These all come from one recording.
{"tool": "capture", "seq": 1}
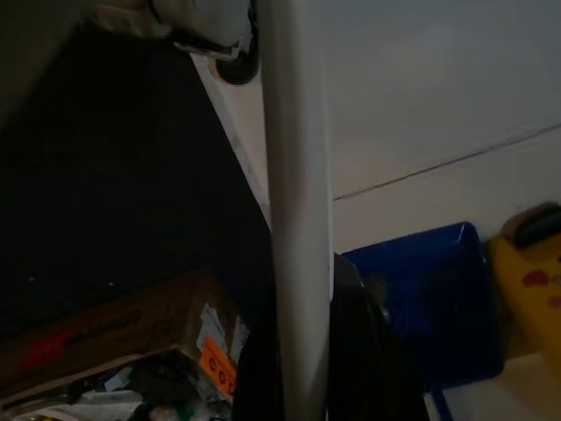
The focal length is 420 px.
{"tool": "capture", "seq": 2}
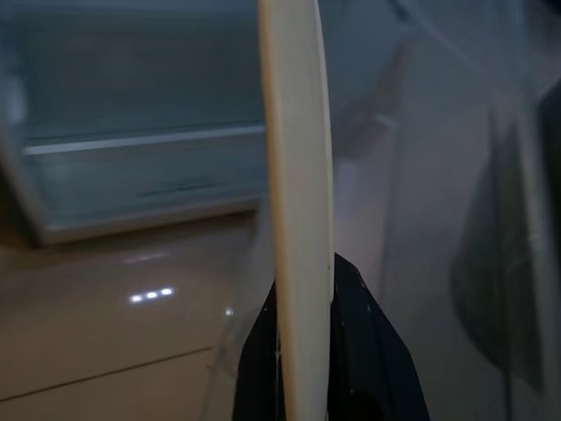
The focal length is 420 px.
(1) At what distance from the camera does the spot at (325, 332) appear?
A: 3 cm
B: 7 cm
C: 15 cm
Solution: B: 7 cm
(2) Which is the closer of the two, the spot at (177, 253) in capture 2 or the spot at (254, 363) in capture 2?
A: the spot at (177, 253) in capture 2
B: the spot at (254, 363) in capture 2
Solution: B: the spot at (254, 363) in capture 2
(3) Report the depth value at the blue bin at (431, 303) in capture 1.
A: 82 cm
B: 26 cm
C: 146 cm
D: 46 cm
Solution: A: 82 cm
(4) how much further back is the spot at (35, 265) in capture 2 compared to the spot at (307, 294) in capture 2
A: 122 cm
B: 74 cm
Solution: B: 74 cm
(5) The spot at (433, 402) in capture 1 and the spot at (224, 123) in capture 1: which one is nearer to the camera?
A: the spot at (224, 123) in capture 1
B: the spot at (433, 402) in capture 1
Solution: A: the spot at (224, 123) in capture 1
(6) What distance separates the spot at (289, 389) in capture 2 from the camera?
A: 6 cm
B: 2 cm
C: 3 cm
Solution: A: 6 cm
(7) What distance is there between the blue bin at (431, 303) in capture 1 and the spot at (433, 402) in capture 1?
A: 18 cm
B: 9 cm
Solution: A: 18 cm
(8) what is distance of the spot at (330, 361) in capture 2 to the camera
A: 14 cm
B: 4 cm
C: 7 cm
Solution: C: 7 cm
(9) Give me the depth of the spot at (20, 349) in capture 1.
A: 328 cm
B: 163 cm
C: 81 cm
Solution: C: 81 cm
